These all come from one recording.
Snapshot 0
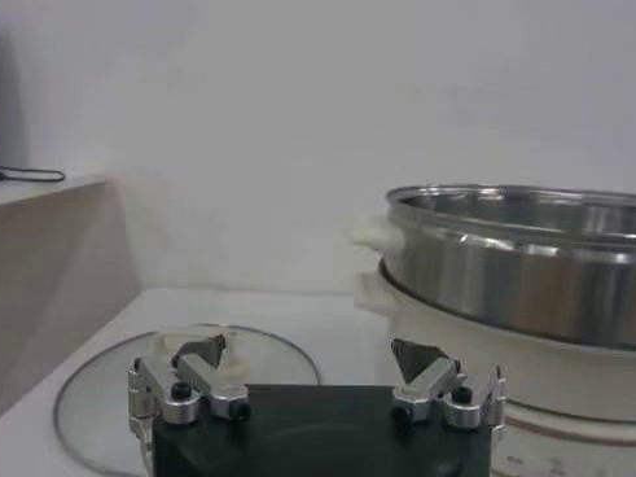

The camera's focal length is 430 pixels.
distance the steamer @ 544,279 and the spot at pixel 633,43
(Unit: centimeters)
55.9 centimetres
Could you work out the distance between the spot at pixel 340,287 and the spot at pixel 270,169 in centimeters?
23.6 centimetres
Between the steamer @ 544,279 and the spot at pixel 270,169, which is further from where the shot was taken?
the spot at pixel 270,169
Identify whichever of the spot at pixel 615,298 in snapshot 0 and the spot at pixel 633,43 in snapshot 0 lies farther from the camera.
the spot at pixel 633,43 in snapshot 0
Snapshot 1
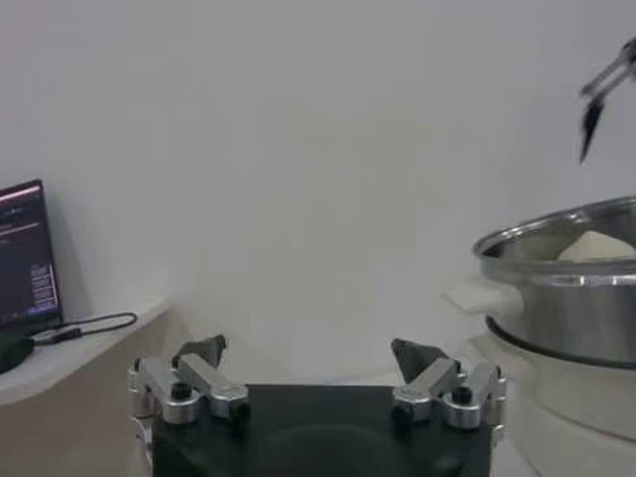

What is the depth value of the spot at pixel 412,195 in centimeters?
69.0 centimetres
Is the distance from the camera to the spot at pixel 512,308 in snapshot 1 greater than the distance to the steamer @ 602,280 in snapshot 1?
yep
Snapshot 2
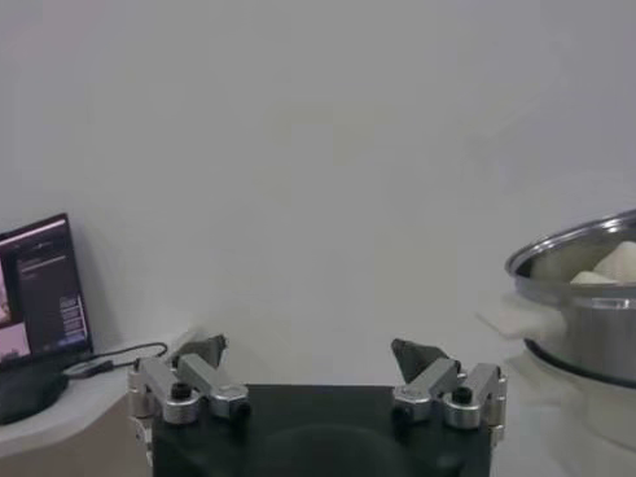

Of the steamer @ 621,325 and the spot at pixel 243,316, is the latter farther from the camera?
yep
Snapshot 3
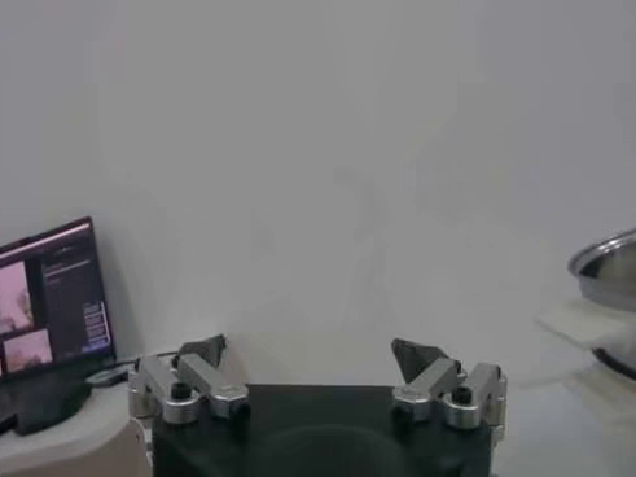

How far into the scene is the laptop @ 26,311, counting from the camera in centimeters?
73.3 centimetres
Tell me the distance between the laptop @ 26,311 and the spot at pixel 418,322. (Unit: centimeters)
68.3 centimetres
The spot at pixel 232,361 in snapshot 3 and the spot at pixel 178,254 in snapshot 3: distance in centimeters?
20.6 centimetres
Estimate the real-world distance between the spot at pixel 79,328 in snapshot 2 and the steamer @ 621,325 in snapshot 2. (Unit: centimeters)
75.8 centimetres
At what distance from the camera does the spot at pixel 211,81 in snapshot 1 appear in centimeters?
70.5 centimetres
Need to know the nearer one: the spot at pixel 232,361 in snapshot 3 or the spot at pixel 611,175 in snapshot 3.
the spot at pixel 611,175 in snapshot 3
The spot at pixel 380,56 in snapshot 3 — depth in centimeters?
65.9 centimetres
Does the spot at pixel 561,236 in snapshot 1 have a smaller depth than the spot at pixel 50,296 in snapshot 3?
yep
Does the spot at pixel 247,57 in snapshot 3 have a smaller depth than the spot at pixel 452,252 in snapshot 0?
nope
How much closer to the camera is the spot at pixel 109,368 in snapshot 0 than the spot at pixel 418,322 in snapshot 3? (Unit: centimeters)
14.8 centimetres
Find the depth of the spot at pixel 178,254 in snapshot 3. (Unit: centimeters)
73.0 centimetres
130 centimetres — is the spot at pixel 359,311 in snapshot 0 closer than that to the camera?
yep
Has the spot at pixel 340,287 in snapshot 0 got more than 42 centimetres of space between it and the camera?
yep
